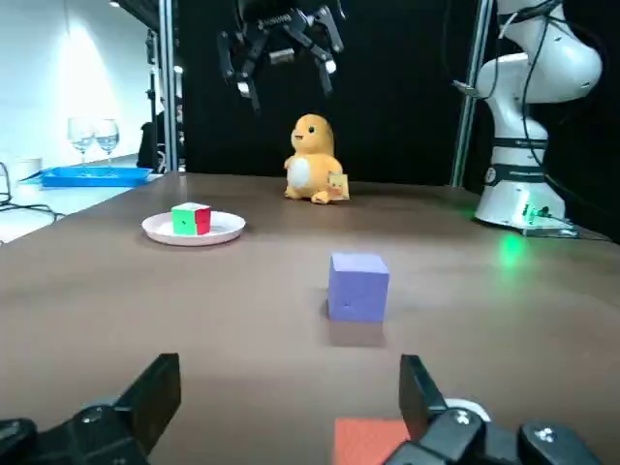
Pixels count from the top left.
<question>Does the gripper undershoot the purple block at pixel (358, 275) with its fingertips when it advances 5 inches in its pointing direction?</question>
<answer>yes</answer>
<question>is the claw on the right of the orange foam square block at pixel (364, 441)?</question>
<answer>no</answer>
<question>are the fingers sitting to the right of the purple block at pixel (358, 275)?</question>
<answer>no</answer>
